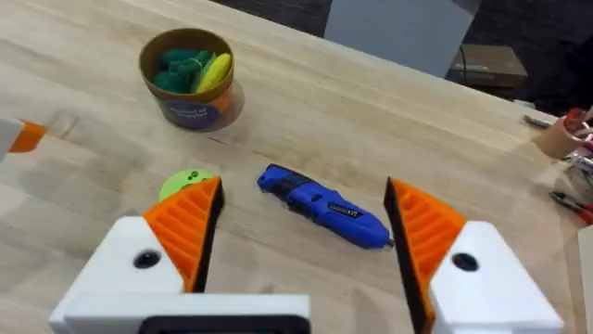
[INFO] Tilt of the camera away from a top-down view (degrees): 29 deg
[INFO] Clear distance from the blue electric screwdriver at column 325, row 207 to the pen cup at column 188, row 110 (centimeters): 11.8 centimeters
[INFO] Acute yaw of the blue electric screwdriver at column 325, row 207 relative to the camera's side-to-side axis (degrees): 32 deg
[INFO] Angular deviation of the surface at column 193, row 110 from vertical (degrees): 4 deg
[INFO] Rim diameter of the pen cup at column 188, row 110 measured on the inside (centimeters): 13.3 centimeters
